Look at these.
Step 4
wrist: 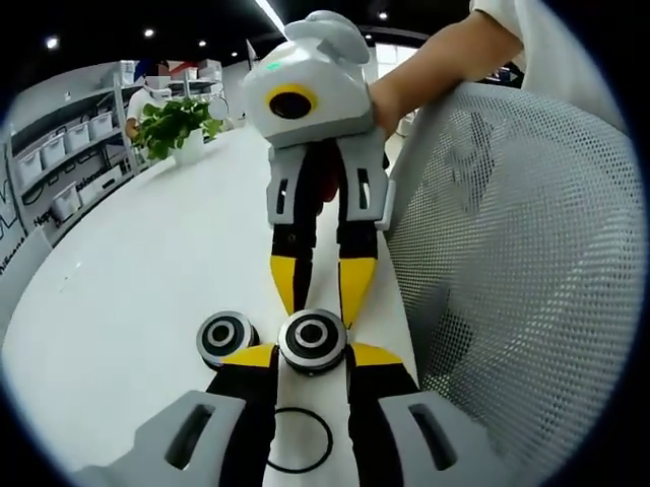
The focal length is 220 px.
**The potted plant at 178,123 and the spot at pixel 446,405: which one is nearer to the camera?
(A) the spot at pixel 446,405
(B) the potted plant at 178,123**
A

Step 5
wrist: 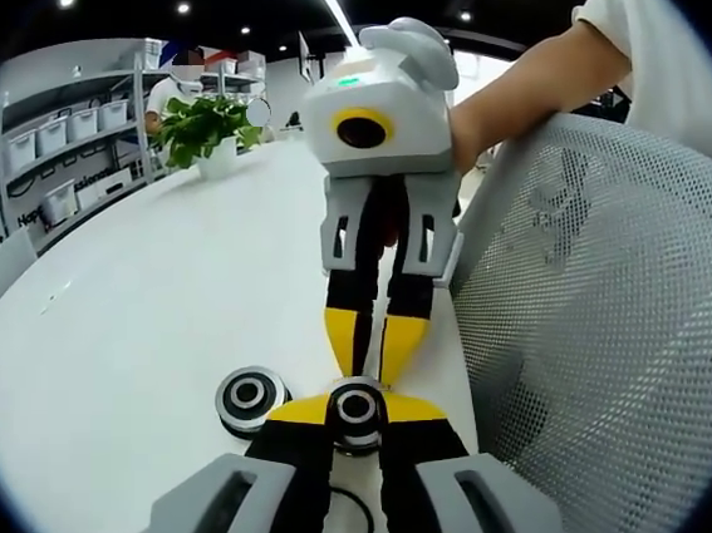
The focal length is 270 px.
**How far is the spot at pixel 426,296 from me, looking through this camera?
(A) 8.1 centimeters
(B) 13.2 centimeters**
B

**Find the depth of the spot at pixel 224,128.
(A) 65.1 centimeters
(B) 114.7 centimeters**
A

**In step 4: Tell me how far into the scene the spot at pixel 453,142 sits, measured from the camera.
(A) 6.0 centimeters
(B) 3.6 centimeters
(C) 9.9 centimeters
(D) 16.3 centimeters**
D

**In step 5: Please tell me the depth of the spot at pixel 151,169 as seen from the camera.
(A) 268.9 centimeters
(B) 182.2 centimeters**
B

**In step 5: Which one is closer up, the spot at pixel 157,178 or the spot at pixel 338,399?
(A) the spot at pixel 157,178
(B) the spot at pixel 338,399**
B

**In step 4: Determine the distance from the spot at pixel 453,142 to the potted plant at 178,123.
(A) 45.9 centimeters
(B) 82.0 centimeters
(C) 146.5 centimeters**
B

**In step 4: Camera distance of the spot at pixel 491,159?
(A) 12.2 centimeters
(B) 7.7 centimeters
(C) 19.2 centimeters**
A

